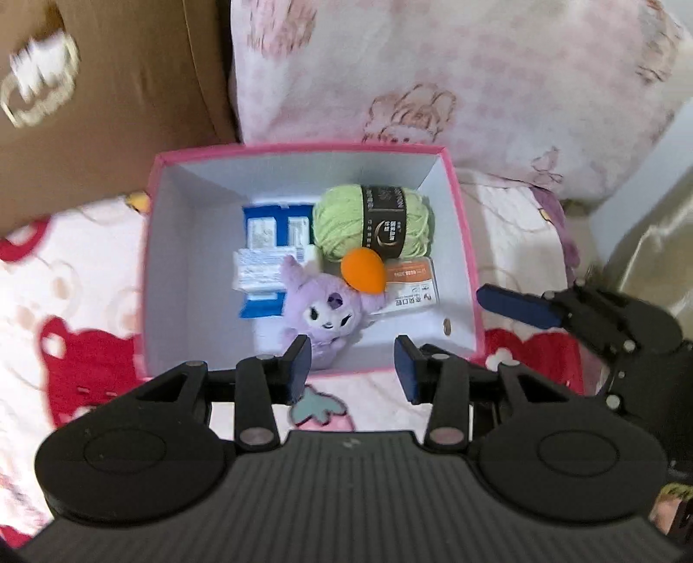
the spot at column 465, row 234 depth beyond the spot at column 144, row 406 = 226 mm
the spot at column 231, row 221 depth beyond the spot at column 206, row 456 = 282 mm
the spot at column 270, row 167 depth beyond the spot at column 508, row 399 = 224 mm
